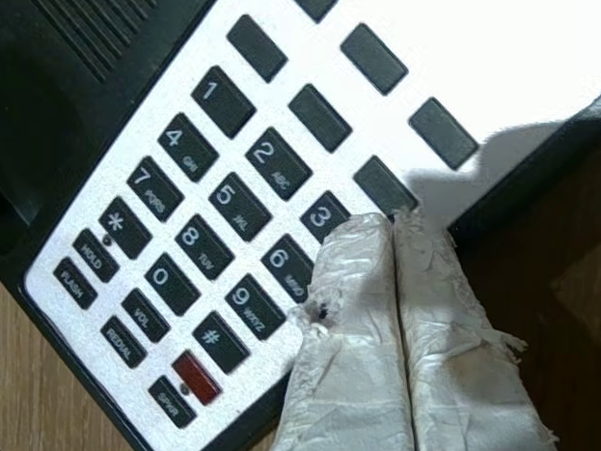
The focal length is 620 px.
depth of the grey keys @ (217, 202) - 152 mm
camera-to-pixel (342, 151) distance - 137 mm
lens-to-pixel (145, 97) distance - 156 mm
